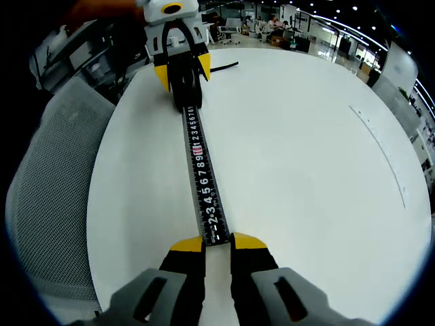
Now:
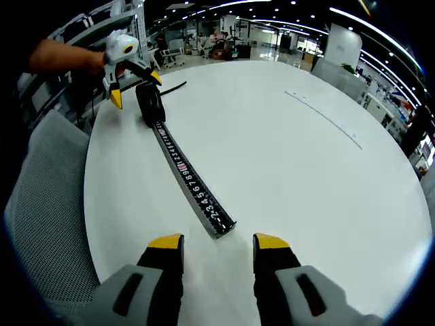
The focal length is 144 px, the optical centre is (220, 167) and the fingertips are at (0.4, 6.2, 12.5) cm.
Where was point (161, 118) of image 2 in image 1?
[196, 99]
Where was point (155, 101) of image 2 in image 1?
[191, 80]
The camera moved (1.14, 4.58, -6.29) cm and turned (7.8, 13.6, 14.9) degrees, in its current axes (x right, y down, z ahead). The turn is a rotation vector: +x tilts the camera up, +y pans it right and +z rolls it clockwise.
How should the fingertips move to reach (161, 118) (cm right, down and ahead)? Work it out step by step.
Same point in image 1: (196, 99)
Lens distortion: too large to triangulate
Estimated depth ≈ 26.3 cm
Right of the camera ≈ -12.0 cm
Down from the camera ≈ -10.1 cm
Offset = (right, down, depth) - fingertips = (-12.0, -10.1, 26.3) - (0.4, 6.2, 12.5) = (-12.4, -16.3, 13.8) cm
Between the fingers? no
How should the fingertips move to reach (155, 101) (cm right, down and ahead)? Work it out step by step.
Same point in image 1: (191, 80)
Lens distortion: too large to triangulate
Estimated depth ≈ 24.1 cm
Right of the camera ≈ -12.6 cm
Down from the camera ≈ -13.1 cm
Offset = (right, down, depth) - fingertips = (-12.6, -13.1, 24.1) - (0.4, 6.2, 12.5) = (-13.0, -19.3, 11.6) cm
Between the fingers? no
